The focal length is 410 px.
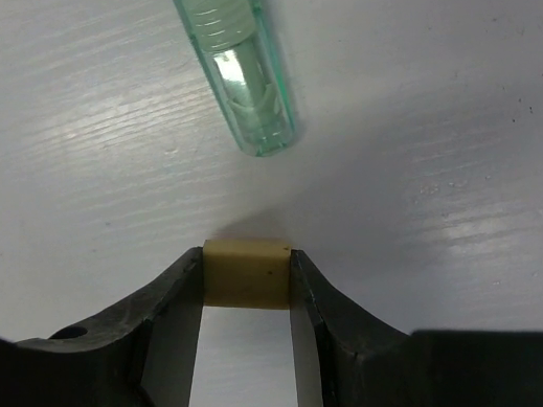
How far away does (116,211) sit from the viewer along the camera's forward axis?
15.8 centimetres

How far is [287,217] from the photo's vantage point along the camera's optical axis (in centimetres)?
15.3

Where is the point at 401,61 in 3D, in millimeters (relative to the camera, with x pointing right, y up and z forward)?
(42, 46, 135)

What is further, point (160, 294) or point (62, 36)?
point (62, 36)

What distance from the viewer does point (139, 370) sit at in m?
0.07

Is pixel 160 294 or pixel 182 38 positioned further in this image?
pixel 182 38

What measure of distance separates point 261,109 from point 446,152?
2.56 inches

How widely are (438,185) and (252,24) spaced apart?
0.273ft

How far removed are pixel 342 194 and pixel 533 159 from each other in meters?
0.07

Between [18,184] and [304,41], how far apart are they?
122 mm

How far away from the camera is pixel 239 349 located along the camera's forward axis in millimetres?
171

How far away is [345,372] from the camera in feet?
0.15

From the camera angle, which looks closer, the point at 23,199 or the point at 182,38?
the point at 182,38

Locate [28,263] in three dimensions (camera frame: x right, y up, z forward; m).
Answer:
(-0.101, -0.025, 0.168)

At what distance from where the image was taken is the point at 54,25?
14.0cm

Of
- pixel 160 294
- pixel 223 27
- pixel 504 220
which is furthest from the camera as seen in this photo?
pixel 504 220

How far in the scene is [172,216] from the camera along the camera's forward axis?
0.514 feet

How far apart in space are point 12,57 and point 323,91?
112 mm

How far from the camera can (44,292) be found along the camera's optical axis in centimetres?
17.1

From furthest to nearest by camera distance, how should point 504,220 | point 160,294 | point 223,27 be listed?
point 504,220 > point 223,27 > point 160,294

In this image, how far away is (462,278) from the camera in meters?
0.15

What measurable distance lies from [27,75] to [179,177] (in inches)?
2.58

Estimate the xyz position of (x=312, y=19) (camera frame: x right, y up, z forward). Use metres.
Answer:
(0.013, 0.060, 0.133)
